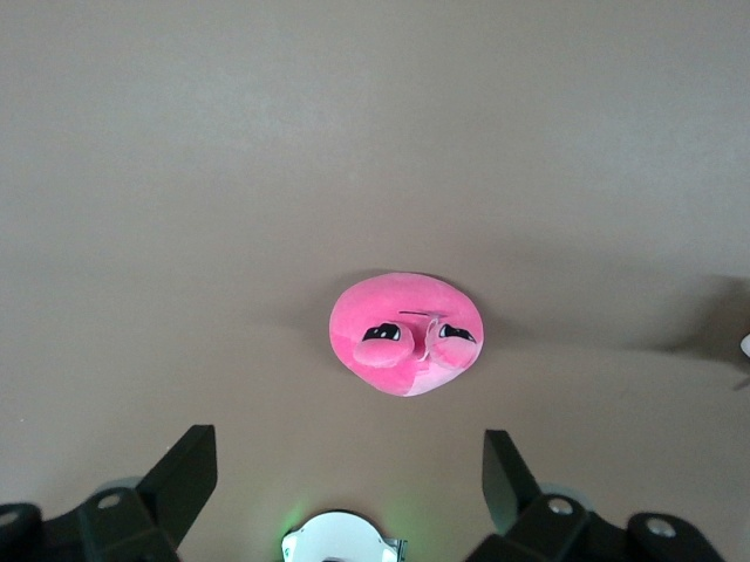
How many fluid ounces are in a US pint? There are 16 US fluid ounces in a US pint.
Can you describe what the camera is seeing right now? A pink plush with a cartoon face is resting on a plain greyish-beige surface. Black gripper fingers come in from the lower left and lower right, with a white rounded part between them at the bottom edge. A bit of something white is just visible at the right edge, next to a dark shadow.
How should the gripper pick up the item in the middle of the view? Gently, with a light squeeze around its sides
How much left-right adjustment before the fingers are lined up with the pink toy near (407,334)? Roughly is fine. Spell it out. right by four centimetres
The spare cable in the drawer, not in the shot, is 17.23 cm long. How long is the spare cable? 17.23 cm
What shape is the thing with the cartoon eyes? Rounded, roughly oval
